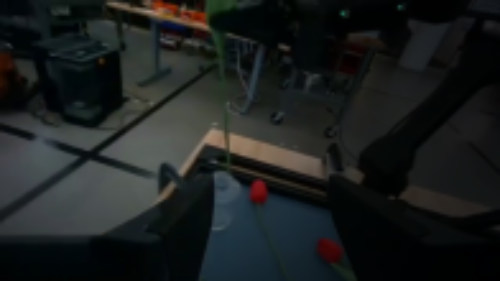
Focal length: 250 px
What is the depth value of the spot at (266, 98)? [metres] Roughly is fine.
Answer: 3.2 m
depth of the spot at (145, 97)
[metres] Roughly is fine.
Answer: 2.6 m
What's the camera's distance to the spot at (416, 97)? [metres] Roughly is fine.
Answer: 4.2 m
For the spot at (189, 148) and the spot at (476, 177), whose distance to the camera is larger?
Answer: the spot at (476, 177)
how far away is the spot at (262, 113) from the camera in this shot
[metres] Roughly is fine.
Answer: 2.8 m
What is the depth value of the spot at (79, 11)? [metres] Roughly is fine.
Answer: 3.1 m
